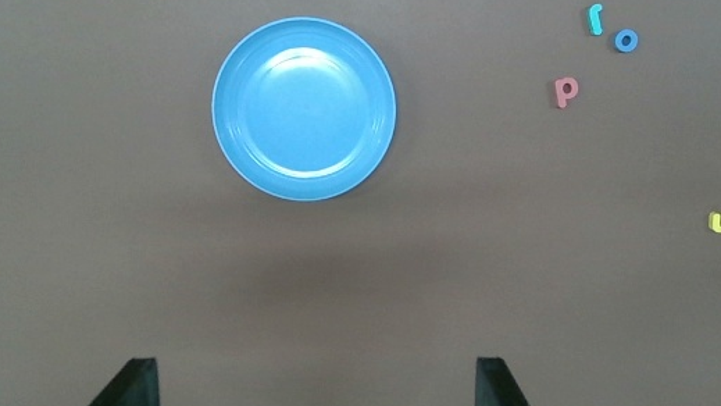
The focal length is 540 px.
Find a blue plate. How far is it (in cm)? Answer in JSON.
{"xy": [304, 109], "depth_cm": 59.9}
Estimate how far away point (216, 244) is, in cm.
63.0
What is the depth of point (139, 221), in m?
0.624
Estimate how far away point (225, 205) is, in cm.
62.2
